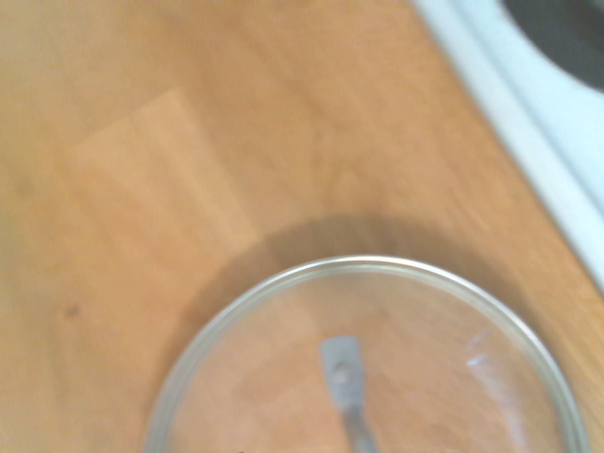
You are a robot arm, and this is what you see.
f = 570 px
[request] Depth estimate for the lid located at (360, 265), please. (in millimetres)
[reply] 220 millimeters.
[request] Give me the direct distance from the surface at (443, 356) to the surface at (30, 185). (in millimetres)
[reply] 175 millimeters.
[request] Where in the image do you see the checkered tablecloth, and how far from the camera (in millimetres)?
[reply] Checkered tablecloth not visible.
